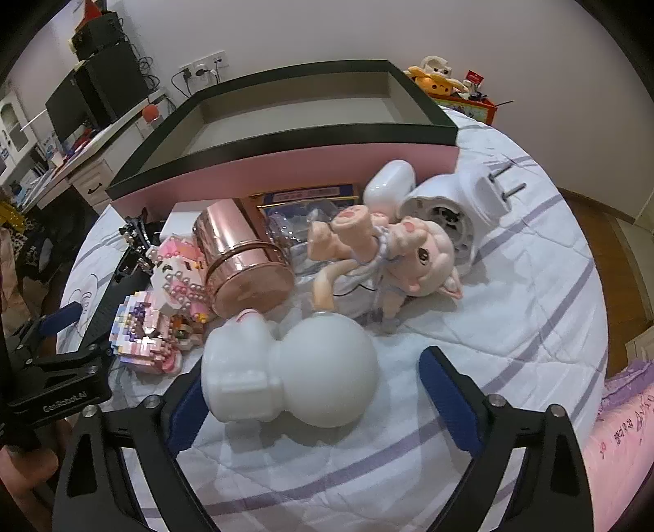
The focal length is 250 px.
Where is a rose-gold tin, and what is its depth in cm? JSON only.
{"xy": [248, 272], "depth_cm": 11.1}
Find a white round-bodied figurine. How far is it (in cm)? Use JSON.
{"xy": [319, 374], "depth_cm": 8.0}
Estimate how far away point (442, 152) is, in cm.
13.0
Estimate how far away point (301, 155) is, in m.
0.14
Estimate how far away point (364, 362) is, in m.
0.09
